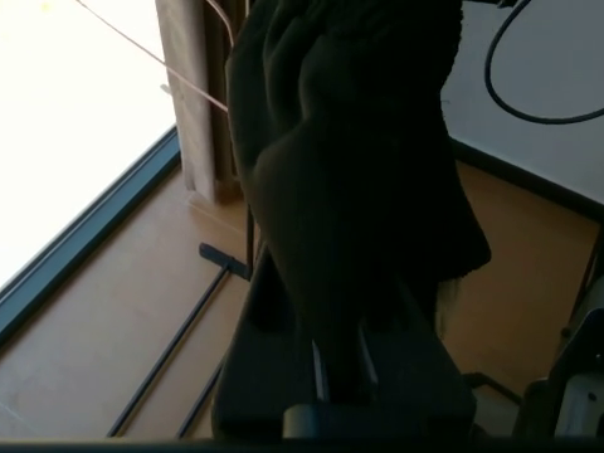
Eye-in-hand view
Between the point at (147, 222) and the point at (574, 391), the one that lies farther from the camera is the point at (147, 222).
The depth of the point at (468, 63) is one hundred forty-four centimetres.
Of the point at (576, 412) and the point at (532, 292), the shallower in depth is the point at (576, 412).
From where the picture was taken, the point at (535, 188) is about one hundred sixty-six centimetres away.
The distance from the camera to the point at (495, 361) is one hundred thirty-one centimetres.
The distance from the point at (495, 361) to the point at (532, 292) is thirty-one centimetres.
